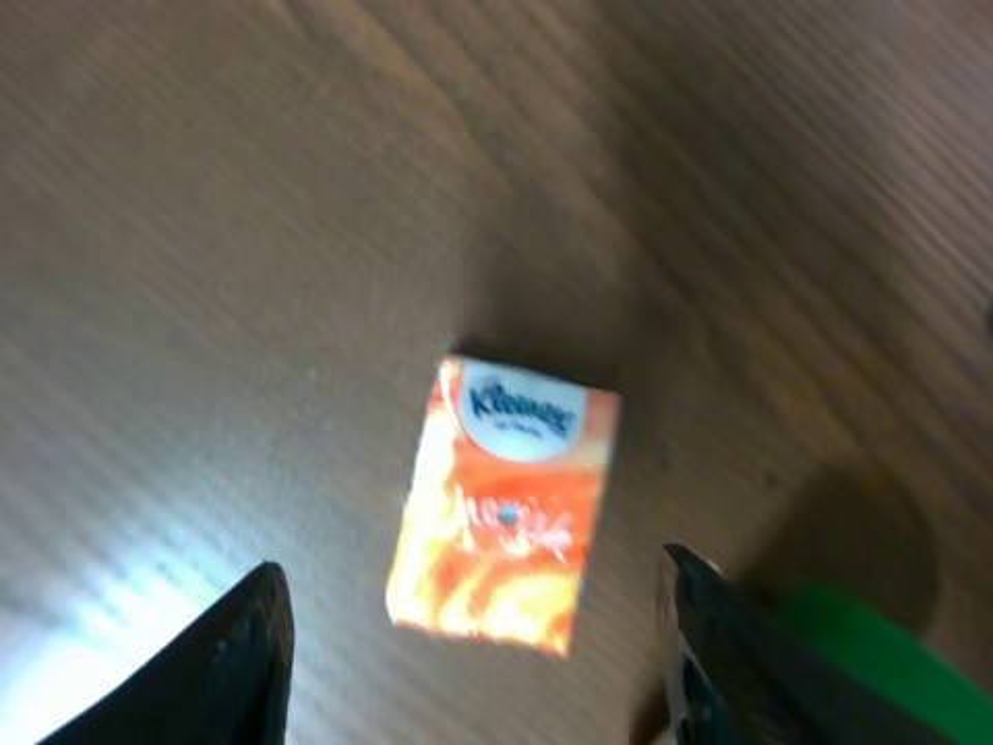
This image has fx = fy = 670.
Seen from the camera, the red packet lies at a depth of 0.187 m.
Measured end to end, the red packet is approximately 0.075 m.
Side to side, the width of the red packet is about 0.052 m.
